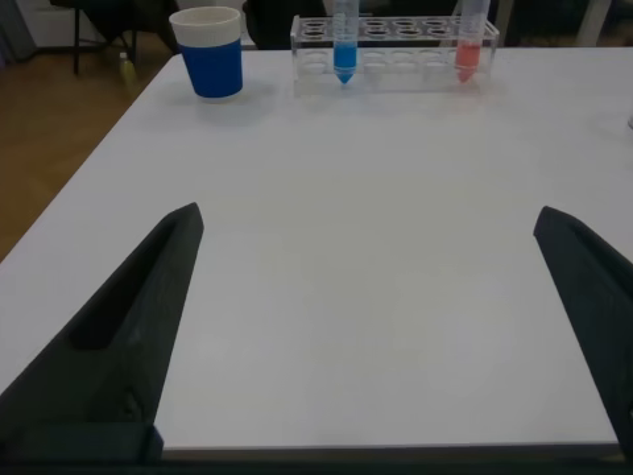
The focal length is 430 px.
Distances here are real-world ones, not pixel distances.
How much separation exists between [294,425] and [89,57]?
312.0 centimetres

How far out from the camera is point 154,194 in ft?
1.25

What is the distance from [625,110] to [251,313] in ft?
1.60

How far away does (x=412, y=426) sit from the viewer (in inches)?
8.52

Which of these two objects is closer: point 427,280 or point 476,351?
point 476,351

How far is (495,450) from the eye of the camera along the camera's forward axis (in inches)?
8.19

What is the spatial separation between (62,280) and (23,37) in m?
3.16

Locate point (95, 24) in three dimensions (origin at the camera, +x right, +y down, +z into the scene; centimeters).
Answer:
(-130.9, -126.6, 256.7)

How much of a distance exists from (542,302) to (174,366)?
232mm

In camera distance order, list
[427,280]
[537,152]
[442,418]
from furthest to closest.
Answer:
1. [537,152]
2. [427,280]
3. [442,418]

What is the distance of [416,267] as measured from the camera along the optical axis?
0.985ft

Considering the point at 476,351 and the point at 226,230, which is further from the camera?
the point at 226,230

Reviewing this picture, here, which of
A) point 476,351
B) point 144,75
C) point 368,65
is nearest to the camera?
point 476,351

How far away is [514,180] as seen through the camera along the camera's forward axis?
37.5cm

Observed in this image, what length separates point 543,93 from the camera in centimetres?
51.4

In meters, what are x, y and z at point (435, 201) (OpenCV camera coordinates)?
(0.101, -0.031, 0.356)

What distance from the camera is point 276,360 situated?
0.25 meters

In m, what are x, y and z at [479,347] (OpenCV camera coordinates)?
(0.097, 0.065, 0.248)

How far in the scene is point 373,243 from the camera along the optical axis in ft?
1.05

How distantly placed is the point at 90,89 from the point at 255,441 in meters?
2.61

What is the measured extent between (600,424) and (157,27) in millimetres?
2720

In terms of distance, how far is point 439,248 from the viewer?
12.29 inches

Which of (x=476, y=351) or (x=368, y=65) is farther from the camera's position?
(x=368, y=65)
